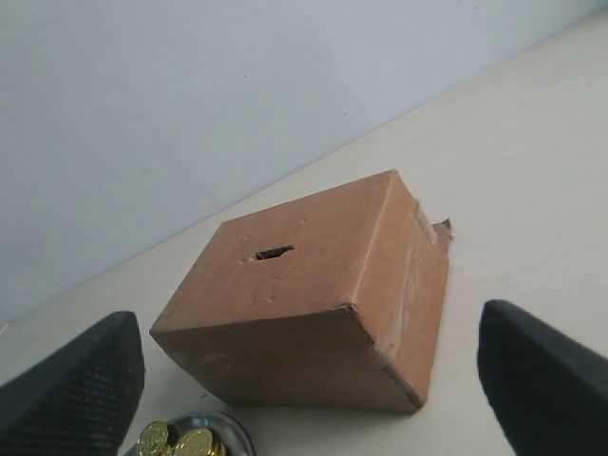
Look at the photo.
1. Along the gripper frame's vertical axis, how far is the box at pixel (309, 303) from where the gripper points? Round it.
8 cm down
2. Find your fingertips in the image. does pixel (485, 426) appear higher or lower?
lower
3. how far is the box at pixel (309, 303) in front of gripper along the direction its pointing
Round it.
14 cm
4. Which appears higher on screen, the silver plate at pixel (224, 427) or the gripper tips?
the gripper tips
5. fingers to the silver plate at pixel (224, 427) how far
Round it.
31 cm
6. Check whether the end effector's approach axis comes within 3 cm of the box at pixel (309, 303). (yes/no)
no
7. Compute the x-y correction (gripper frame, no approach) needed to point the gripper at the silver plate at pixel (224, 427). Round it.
6 cm to the left; 23 cm down
